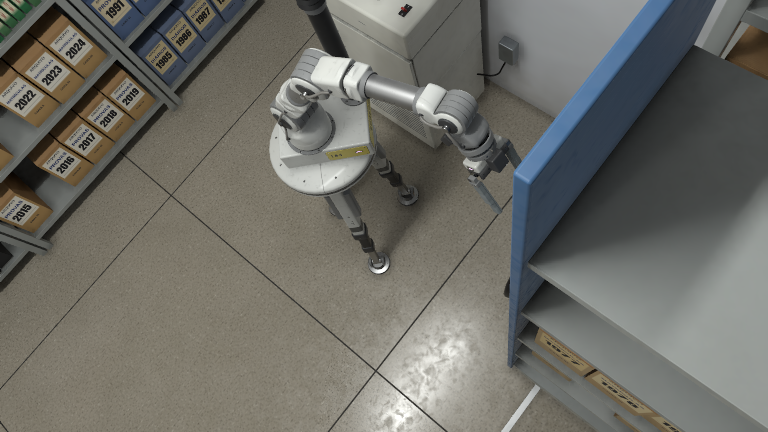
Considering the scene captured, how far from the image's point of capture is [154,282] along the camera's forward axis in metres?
2.721

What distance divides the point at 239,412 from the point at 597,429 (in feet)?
4.584

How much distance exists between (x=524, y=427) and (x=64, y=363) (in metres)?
2.023

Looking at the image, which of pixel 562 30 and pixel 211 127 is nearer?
pixel 562 30

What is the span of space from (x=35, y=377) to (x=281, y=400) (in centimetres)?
118.1

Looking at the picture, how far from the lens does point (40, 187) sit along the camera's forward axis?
9.413 ft

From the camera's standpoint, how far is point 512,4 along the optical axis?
211.7 centimetres

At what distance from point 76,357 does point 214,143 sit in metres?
1.161

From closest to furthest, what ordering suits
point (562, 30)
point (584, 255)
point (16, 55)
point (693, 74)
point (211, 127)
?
point (584, 255) → point (693, 74) → point (562, 30) → point (16, 55) → point (211, 127)

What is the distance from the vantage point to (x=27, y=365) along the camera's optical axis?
2708 mm

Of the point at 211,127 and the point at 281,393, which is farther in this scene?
the point at 211,127

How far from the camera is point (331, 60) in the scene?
1.175m

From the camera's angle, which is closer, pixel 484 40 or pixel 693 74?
pixel 693 74

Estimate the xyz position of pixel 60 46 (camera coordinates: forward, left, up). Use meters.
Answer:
(2.359, 1.287, 0.674)

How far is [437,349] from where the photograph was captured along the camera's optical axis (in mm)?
2381

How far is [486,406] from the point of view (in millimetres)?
2277

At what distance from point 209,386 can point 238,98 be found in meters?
1.384

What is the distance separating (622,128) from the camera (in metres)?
0.759

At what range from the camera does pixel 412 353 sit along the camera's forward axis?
2.395 metres

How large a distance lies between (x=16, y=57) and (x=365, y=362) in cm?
182.2

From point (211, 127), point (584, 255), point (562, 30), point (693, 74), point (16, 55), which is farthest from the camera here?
point (211, 127)

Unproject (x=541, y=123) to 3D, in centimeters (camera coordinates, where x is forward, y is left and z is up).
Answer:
(260.8, -69.3, 40.7)

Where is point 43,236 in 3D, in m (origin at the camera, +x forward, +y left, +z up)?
(2.919, 1.675, -0.101)
